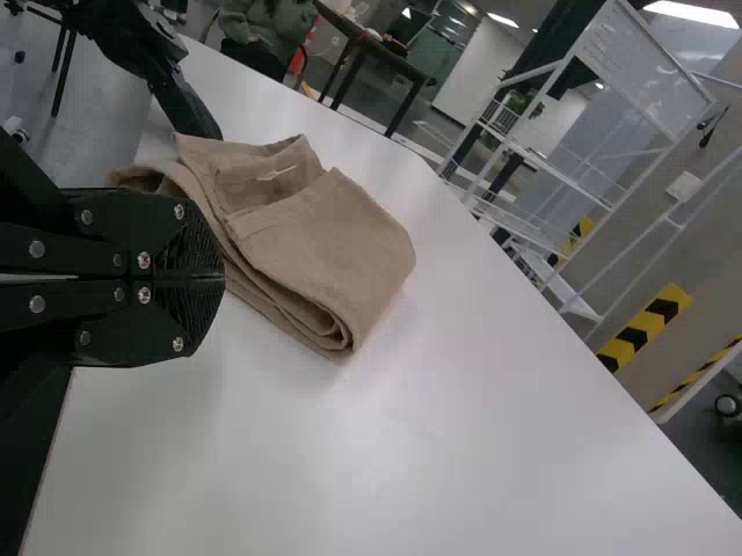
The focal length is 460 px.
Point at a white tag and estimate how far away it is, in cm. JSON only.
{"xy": [274, 174], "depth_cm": 39.4}
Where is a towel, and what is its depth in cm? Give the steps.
Pixel: (318, 257)
Edge pixels: (176, 134), (380, 313)
Size in the image = √((380 - 176)² + (313 - 134)²) = 271 px
Physical size ≈ 20.9 cm
Depth = focal length · physical size / size in the image = 460 · 20.9 / 271 = 35.5 cm
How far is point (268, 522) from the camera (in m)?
0.209
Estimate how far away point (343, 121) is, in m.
0.992
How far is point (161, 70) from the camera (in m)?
0.451
